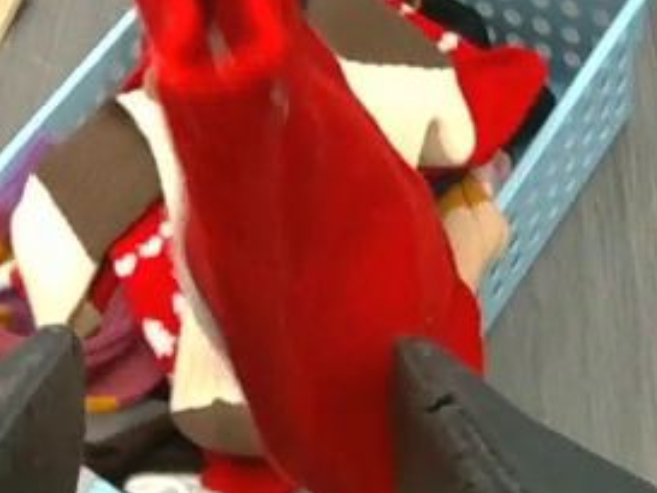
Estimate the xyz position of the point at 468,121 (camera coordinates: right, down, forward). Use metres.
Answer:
(0.048, -0.044, 0.371)

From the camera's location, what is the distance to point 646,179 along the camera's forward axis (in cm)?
46.5

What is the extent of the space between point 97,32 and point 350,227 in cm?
50.0

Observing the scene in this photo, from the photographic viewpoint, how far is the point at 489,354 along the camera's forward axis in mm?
437

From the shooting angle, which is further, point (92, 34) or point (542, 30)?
point (92, 34)

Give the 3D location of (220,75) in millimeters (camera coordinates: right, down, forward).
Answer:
(-11, -17, 104)

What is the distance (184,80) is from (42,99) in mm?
514

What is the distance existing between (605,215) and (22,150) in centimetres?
25.7

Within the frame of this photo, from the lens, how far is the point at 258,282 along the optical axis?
0.125m

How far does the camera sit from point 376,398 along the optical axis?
0.526 feet

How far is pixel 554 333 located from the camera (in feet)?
1.428

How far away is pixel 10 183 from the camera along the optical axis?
0.447 metres

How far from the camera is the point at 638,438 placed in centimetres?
40.4

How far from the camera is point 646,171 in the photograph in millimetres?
467
